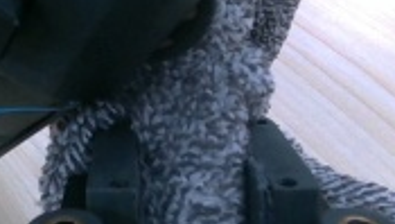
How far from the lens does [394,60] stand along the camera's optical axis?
0.252 metres

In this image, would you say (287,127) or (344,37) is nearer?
(287,127)

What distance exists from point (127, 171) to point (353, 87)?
187 mm

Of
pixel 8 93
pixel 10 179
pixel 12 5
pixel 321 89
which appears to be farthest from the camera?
pixel 321 89

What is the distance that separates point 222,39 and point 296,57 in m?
0.169

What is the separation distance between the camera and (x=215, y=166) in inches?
3.38

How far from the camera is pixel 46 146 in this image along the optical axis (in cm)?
23.1

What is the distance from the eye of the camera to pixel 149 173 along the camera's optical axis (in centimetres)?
8.5

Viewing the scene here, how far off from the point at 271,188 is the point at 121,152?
0.084ft

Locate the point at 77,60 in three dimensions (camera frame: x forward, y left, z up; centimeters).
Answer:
(6.1, 1.5, 0.7)

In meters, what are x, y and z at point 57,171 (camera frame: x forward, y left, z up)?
(0.090, 0.026, -0.011)

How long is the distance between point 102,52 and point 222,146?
0.033m

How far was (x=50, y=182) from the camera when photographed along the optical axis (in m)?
0.091

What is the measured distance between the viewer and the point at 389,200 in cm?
9.2

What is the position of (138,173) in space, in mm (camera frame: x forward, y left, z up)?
(78, 10, -10)

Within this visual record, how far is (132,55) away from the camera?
0.065 meters

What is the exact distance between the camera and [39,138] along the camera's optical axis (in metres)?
0.234

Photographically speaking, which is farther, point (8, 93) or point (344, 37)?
point (344, 37)

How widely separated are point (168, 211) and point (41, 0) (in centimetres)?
4.1

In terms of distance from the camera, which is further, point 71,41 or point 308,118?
point 308,118

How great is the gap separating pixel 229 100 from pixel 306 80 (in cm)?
16.4

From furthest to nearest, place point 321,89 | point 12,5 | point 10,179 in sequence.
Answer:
point 321,89 > point 10,179 > point 12,5

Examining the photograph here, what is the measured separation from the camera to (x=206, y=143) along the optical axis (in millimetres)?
87
